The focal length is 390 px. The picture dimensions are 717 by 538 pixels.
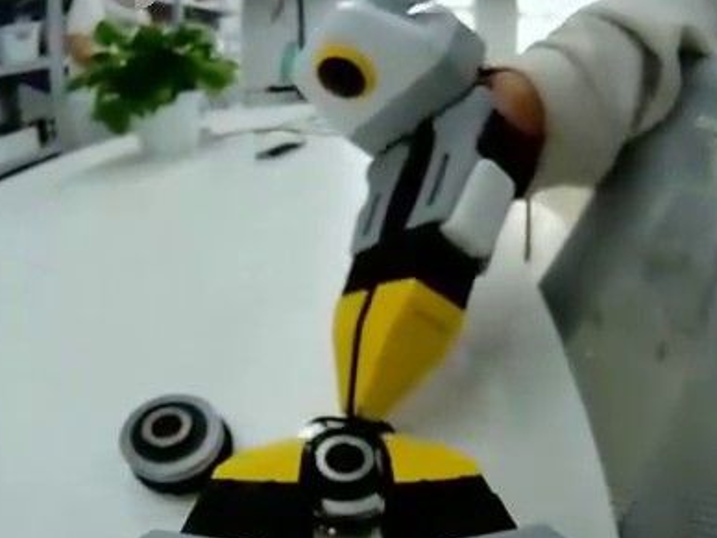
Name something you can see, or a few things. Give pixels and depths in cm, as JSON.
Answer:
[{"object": "held wheel", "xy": [348, 463], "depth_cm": 12.1}]

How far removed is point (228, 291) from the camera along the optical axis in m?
0.25

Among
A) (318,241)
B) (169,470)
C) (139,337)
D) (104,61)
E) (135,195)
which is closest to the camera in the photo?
(169,470)

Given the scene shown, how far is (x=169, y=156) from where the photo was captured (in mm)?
705

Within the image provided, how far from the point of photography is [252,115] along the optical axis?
130.2 centimetres

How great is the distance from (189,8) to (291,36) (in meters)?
1.59

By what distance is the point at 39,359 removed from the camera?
174 mm

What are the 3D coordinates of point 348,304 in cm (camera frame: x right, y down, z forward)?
(-0.4, 1.4, 15.7)

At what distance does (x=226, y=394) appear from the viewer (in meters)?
0.17

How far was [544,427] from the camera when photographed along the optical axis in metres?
0.15

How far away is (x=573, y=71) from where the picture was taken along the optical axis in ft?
0.60

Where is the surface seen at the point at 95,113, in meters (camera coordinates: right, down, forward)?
(-0.516, -0.306, 0.607)

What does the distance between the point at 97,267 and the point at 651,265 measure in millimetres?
405

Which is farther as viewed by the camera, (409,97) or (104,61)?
(104,61)

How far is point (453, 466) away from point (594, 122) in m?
0.20

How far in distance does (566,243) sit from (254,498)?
0.26 metres

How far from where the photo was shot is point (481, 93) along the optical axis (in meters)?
0.14

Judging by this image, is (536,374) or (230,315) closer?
(536,374)
